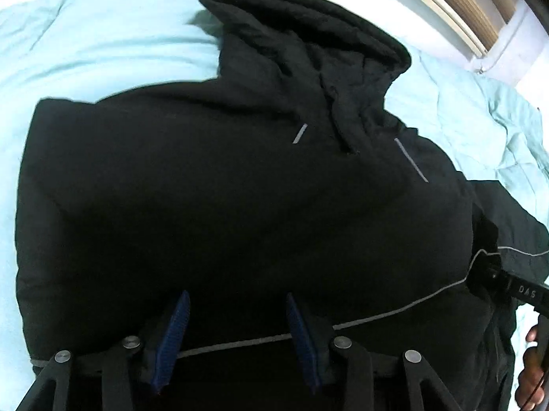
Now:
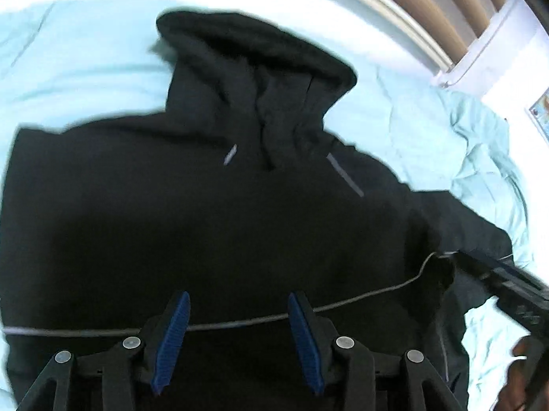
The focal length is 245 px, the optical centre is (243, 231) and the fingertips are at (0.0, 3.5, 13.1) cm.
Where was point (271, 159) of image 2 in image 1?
[344, 140]
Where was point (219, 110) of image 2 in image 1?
[282, 82]
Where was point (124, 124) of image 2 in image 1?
[175, 92]
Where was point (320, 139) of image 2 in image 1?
[386, 120]
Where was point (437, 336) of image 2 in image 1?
[493, 335]
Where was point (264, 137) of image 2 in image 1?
[334, 114]
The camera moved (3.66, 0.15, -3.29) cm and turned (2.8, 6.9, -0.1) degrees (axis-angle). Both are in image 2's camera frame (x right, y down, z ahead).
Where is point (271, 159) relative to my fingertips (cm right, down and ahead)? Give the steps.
Same point in image 1: (344, 140)
Lens distortion: too large to triangulate
Estimated depth: about 23.7 cm
Right of the camera: about 2.8 cm
Down from the camera: about -7.2 cm
Offset = (right, down, depth) - fingertips = (2.8, -7.2, 23.7) - (0.0, 3.5, 13.1) = (2.8, -10.7, 10.6) cm
If I closed now, would that point be between the fingertips? no
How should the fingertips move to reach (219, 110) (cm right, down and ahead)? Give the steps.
Same point in image 1: (282, 82)
Lens distortion: too large to triangulate
Estimated depth: about 23.1 cm
Right of the camera: about -2.5 cm
Down from the camera: about -12.5 cm
Offset = (right, down, depth) - fingertips = (-2.5, -12.5, 23.1) - (0.0, 3.5, 13.1) = (-2.5, -16.0, 10.0) cm
If I closed now, would that point be between the fingertips? no
